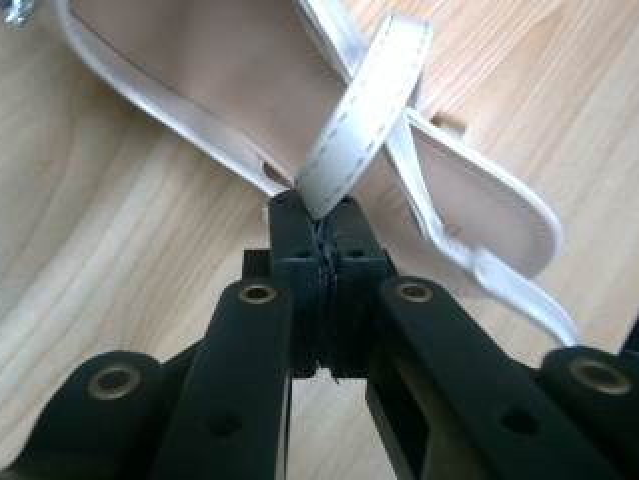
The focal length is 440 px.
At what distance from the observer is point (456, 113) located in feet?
0.666

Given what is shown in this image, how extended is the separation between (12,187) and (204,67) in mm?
82

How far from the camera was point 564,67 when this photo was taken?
0.224 metres

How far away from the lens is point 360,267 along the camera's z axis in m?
0.087

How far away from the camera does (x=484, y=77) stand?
20.9 cm

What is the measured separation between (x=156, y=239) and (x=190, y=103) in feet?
0.176

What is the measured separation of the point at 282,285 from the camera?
82 mm

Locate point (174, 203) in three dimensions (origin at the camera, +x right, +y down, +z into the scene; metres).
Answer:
(-0.055, -0.014, 0.162)

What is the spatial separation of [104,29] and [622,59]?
0.248 meters

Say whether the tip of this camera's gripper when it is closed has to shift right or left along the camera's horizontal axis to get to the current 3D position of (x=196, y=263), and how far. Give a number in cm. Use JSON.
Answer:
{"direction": "left", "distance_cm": 4.2}

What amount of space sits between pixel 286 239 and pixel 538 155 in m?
0.168

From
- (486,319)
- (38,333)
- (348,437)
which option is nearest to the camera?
(38,333)

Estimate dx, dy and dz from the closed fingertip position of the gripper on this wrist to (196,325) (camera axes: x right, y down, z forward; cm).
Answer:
(-4.2, 3.7, 5.2)

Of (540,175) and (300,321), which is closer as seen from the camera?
(300,321)

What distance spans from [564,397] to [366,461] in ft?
0.434

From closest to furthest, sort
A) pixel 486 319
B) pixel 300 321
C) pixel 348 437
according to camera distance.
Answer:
1. pixel 300 321
2. pixel 348 437
3. pixel 486 319

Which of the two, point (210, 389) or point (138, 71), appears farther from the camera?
point (138, 71)

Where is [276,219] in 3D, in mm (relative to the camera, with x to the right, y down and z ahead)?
(-10, -5, 103)

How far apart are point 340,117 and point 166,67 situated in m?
0.101

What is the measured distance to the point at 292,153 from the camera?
0.539ft

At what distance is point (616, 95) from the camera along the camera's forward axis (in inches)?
9.13

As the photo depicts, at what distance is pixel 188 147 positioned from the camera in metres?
0.165

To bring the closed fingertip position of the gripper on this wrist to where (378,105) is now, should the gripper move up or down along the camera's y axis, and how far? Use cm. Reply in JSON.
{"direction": "up", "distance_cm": 2.3}

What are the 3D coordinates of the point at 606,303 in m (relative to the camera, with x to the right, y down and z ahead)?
(0.136, 0.030, 0.218)

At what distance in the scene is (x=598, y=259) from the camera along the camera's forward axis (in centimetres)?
21.9

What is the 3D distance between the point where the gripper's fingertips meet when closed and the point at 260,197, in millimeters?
68

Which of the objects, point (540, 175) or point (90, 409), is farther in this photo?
point (540, 175)
